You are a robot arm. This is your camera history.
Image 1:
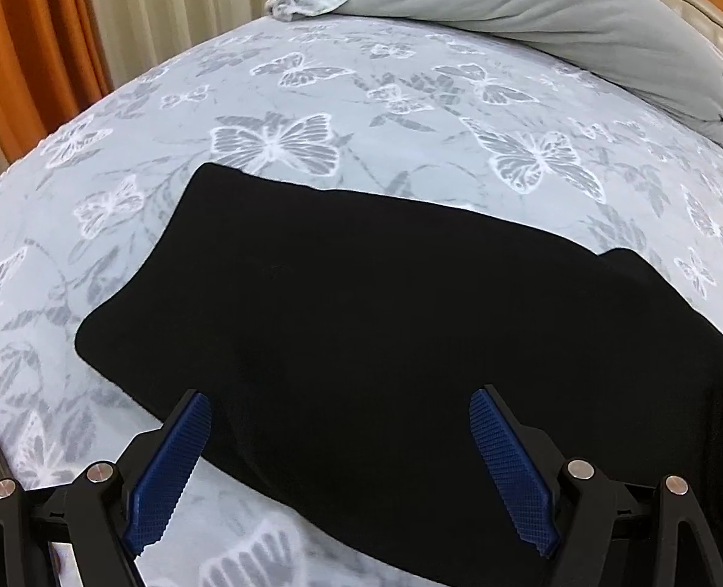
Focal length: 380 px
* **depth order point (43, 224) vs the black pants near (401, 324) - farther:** Point (43, 224)
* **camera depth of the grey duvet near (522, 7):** 54 centimetres
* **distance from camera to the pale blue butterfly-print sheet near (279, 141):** 32 centimetres
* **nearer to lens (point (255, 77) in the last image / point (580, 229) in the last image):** Point (580, 229) in the last image
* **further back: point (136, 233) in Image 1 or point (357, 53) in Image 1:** Point (357, 53) in Image 1
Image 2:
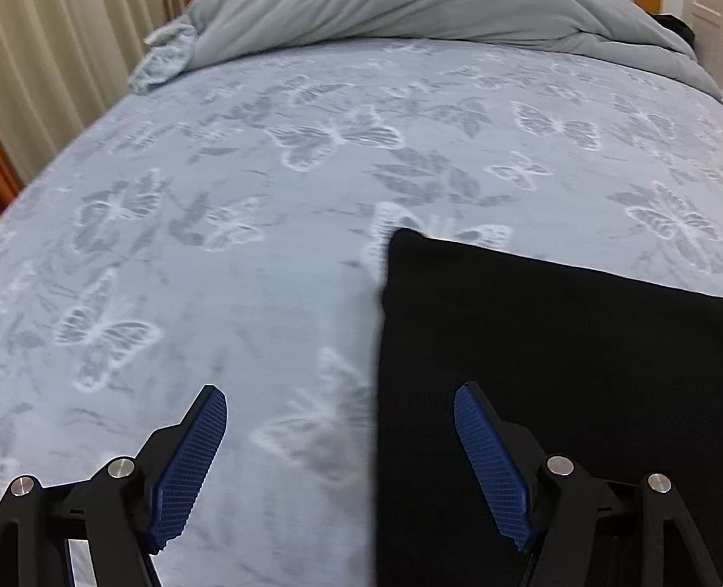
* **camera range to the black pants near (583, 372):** 17 centimetres
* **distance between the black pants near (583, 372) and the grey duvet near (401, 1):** 81 centimetres
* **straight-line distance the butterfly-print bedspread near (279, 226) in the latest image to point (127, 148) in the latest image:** 37 centimetres
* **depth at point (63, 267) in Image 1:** 22 centimetres
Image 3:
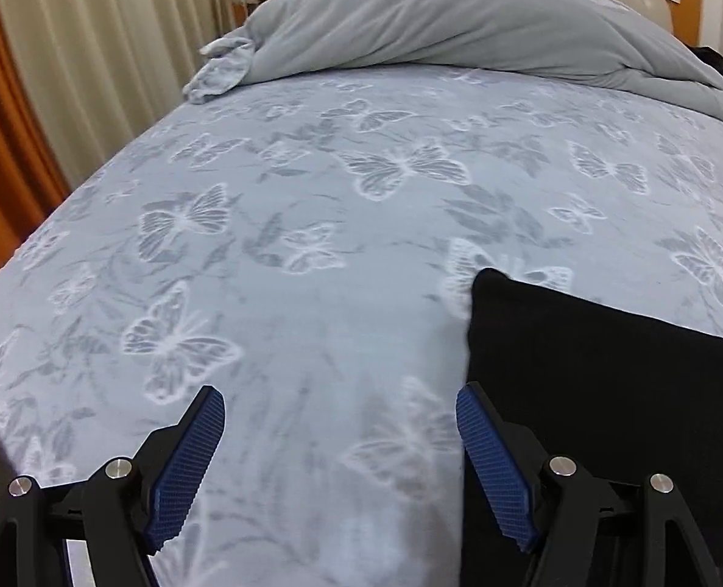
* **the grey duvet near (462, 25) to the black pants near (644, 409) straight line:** 82 centimetres
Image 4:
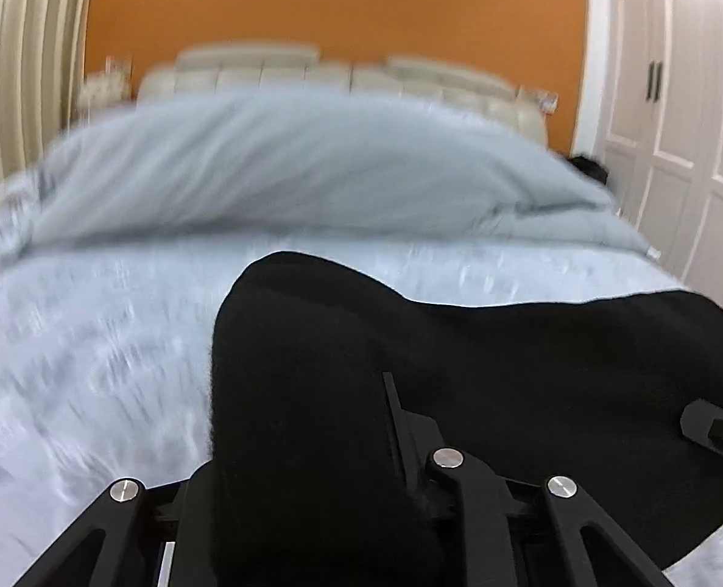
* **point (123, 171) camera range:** 55 centimetres
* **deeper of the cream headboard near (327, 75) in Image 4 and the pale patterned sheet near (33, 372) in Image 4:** The cream headboard
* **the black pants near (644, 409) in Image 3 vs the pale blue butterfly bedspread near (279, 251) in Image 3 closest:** The black pants
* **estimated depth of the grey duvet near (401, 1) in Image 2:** 63 centimetres
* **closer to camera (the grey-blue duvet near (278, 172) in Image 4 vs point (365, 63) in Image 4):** The grey-blue duvet near (278, 172) in Image 4
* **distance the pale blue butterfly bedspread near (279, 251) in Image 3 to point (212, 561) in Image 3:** 26 centimetres
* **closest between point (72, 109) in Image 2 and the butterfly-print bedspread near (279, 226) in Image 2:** The butterfly-print bedspread near (279, 226) in Image 2
